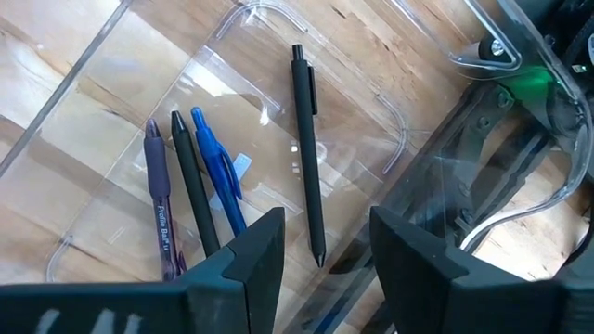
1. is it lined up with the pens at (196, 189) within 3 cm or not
no
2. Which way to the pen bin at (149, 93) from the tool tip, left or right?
left
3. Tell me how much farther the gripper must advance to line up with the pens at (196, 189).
around 7.0 cm
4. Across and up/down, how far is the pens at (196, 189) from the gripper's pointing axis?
left by 7.5 cm and down by 2.0 cm
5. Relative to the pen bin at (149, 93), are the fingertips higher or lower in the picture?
lower
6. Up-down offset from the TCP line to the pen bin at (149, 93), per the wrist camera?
up by 3.5 cm
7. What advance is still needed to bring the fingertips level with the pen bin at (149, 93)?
around 8.5 cm
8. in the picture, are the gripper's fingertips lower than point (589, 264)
no
